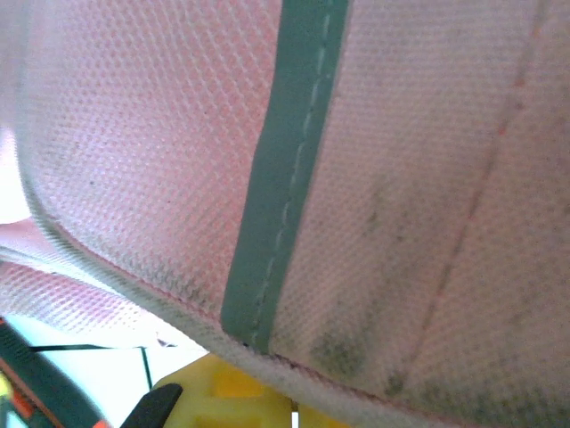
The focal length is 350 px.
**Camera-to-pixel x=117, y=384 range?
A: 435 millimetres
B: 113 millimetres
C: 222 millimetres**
C

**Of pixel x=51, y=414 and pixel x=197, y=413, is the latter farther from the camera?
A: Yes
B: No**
B

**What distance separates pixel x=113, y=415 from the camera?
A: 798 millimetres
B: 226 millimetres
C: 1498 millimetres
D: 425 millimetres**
B

